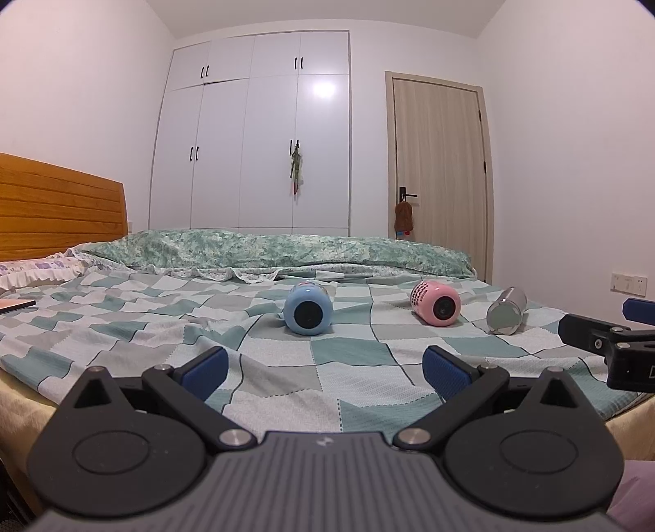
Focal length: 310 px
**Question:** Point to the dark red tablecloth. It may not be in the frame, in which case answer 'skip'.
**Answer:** skip

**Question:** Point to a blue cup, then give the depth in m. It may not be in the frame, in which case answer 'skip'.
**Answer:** (308, 313), 0.478 m

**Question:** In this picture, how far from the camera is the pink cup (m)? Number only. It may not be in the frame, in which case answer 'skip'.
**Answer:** 0.530

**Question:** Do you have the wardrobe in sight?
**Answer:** Yes

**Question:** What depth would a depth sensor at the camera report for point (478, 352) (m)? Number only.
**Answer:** 0.368

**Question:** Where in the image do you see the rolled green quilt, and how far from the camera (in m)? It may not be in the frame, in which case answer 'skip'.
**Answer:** (287, 250), 1.172 m

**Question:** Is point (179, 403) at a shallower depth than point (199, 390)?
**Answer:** Yes

